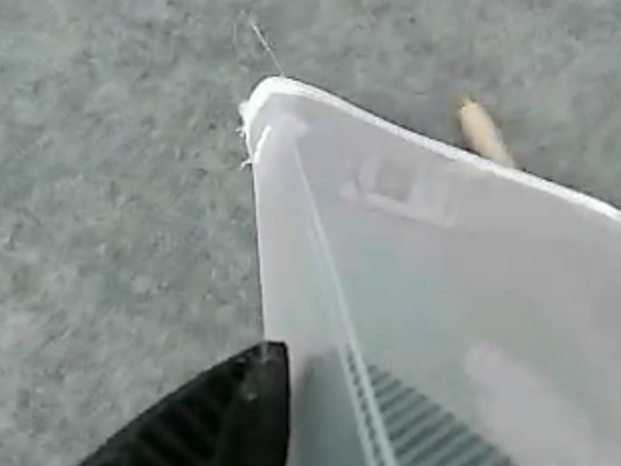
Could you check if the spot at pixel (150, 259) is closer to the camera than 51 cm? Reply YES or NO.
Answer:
YES.
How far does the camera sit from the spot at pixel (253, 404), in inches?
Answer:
It's 5.1 in away.
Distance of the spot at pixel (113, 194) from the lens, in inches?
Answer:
Roughly 11.7 in.
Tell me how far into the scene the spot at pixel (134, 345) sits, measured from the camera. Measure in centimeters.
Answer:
It's roughly 29.2 cm from the lens.
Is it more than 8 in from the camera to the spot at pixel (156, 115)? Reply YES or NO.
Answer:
YES.
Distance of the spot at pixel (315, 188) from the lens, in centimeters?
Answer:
The camera is 23.1 cm from the spot at pixel (315, 188).
